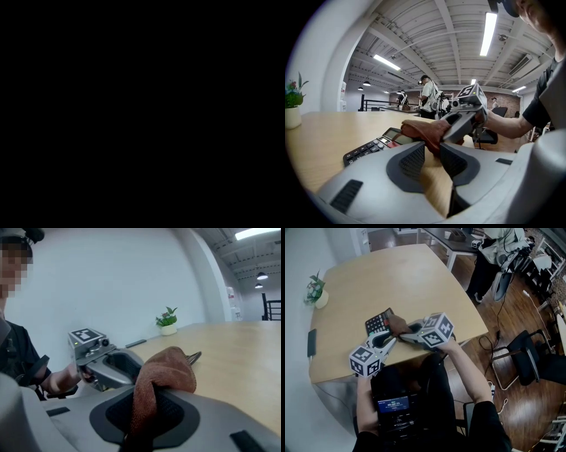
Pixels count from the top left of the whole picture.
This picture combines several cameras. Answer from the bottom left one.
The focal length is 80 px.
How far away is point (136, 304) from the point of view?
0.674 m

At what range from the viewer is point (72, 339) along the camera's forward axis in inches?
5.93

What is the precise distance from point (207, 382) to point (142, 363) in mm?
137

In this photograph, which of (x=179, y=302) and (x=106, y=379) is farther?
(x=179, y=302)

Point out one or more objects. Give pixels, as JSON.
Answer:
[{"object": "brown cloth", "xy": [166, 367]}]

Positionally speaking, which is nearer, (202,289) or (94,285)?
(94,285)

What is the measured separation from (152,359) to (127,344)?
564 millimetres

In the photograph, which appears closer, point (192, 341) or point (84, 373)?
point (84, 373)

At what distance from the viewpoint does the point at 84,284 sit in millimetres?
516

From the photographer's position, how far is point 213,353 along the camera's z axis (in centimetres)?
20.2

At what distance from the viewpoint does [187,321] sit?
90.4 cm

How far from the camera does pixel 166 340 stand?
49.7 cm

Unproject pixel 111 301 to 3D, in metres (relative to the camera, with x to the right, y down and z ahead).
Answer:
(-0.230, -0.296, 0.603)

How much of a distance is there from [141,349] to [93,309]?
1.516 feet

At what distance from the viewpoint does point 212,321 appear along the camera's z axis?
3.432ft

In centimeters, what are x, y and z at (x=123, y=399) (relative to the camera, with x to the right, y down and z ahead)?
(-1.6, 5.4, 6.7)

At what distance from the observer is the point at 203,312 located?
102.9cm

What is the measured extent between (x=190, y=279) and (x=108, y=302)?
1.155 m
